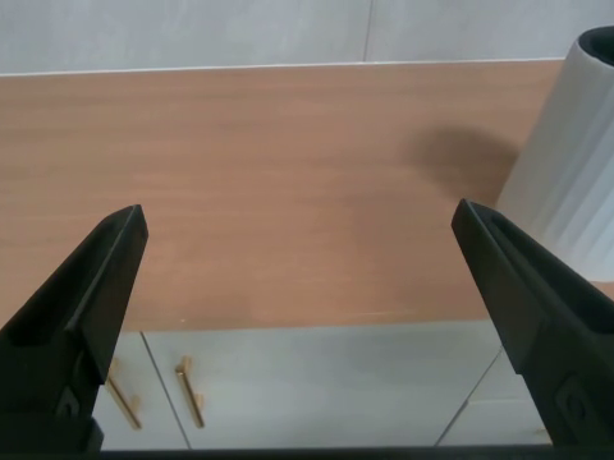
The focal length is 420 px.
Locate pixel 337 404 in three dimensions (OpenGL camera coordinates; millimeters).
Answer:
(40, -231, -548)

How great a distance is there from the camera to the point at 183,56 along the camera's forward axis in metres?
0.78

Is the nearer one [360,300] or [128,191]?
[360,300]

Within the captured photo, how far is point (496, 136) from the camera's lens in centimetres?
64.9

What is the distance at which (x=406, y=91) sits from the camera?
0.76 m

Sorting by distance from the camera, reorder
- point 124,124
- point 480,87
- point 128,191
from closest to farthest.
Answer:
point 128,191, point 124,124, point 480,87

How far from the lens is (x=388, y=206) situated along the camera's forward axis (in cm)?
51.0

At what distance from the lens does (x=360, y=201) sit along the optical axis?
1.683 ft

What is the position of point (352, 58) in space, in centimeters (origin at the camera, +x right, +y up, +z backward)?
(8.9, 33.9, -82.5)

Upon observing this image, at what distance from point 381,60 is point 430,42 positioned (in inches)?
3.75

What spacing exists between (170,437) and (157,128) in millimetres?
459

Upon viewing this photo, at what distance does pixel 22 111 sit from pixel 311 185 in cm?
50.6

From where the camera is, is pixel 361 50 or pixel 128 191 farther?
pixel 361 50

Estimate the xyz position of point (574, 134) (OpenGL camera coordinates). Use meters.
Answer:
(0.231, 0.082, -0.373)

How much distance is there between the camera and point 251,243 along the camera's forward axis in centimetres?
44.8

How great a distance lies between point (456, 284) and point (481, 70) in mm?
587

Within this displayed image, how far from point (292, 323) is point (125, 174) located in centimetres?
31.4

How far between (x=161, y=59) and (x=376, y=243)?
58.5 centimetres

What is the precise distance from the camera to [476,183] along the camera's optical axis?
1.814 feet

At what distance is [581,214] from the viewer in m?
0.40

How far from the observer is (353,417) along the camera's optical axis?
590 millimetres

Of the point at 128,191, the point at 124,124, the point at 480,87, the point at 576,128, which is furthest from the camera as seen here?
the point at 480,87

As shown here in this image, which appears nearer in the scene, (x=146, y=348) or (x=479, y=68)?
(x=146, y=348)
